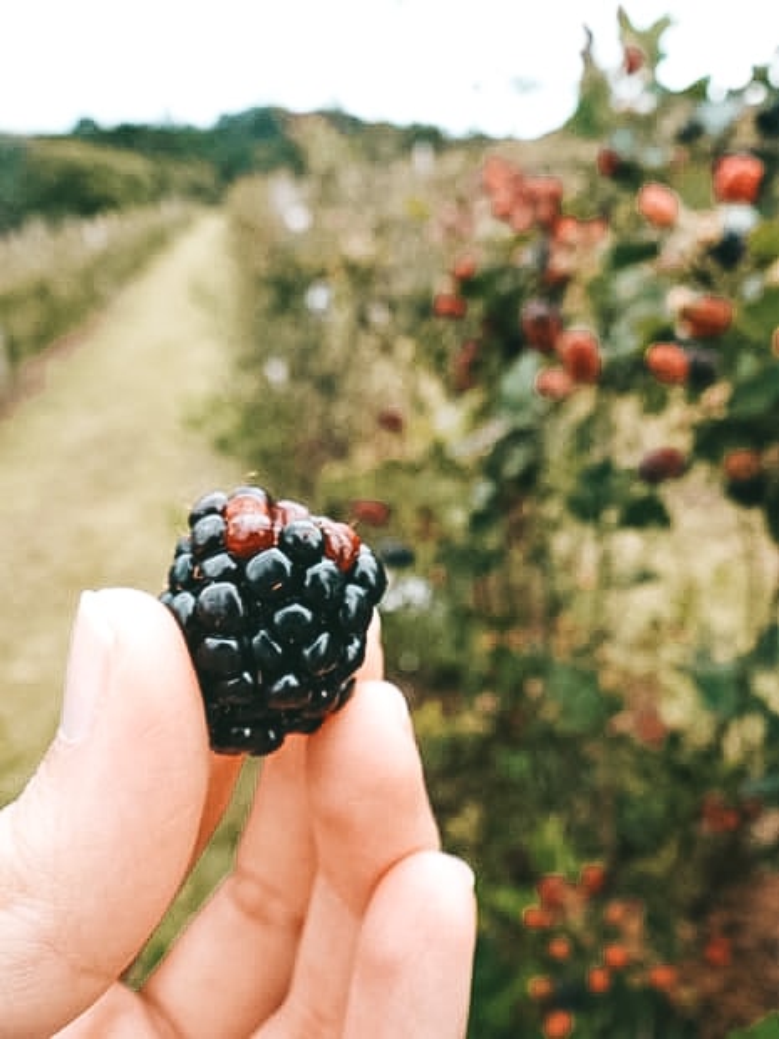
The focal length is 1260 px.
The distance between the lens and the blackberry at (270, 614) is 12.6cm.
The blackberry at (270, 614) has a width of 2.0cm.
